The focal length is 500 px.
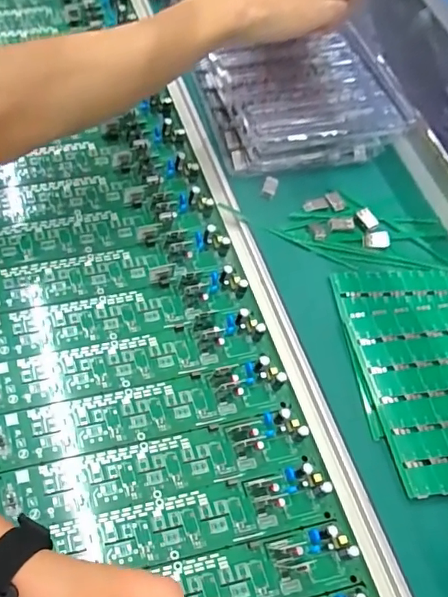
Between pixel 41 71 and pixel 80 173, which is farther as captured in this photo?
pixel 80 173

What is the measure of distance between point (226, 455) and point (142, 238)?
0.22m

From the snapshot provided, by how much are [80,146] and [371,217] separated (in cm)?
29.9

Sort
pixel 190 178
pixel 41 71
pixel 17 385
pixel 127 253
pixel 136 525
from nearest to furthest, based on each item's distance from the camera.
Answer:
1. pixel 136 525
2. pixel 17 385
3. pixel 41 71
4. pixel 127 253
5. pixel 190 178

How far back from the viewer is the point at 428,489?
0.40m

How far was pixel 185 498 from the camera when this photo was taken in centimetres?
36.4

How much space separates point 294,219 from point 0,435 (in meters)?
0.34

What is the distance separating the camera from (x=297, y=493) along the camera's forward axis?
0.39 metres

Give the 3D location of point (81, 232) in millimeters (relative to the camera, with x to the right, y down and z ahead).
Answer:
(-140, -59, 491)

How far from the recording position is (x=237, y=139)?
1.868ft

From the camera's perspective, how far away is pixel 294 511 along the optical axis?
380 mm

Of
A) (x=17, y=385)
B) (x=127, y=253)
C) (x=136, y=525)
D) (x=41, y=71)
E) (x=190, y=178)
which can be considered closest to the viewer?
(x=136, y=525)

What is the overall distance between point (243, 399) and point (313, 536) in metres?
0.12

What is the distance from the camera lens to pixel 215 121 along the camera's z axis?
0.59 m

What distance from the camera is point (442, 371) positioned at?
0.47 metres

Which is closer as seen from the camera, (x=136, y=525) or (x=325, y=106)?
(x=136, y=525)

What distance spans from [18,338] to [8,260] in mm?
85

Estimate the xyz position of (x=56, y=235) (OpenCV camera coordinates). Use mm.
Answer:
(-162, -57, 481)

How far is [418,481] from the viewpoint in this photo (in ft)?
1.32

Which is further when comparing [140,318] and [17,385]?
[140,318]

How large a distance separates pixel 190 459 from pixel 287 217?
260 millimetres

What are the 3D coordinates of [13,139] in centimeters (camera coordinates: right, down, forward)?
(-17.5, -12.6, 42.6)

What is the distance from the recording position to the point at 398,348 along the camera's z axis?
0.47m
